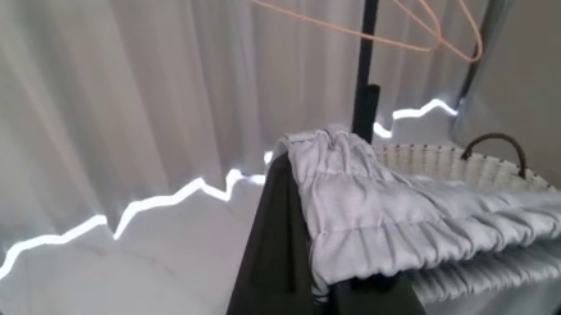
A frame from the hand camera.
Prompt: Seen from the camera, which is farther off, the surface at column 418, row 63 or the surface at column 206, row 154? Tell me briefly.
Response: The surface at column 418, row 63.

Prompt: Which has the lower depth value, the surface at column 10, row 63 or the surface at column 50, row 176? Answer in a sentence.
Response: That would be the surface at column 10, row 63.

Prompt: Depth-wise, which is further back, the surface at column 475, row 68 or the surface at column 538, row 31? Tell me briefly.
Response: Probably the surface at column 475, row 68.

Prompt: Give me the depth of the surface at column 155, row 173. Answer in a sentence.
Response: The depth is 1.50 m.

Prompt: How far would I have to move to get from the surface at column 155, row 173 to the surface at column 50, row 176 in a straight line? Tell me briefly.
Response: Just about 0.34 m.

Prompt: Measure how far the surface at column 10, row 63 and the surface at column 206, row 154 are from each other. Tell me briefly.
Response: Close to 0.67 m.

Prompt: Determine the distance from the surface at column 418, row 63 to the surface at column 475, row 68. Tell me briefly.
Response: Best guess: 0.24 m.

